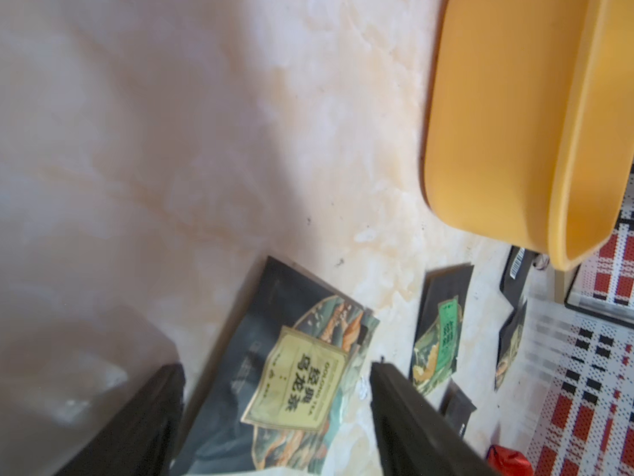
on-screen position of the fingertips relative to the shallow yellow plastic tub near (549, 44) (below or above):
Below.
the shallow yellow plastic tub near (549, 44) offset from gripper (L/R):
Right 106mm.
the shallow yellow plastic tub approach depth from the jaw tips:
65mm.
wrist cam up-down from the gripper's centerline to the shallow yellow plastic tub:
Up 93mm.
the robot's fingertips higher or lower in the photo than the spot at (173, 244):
Lower.
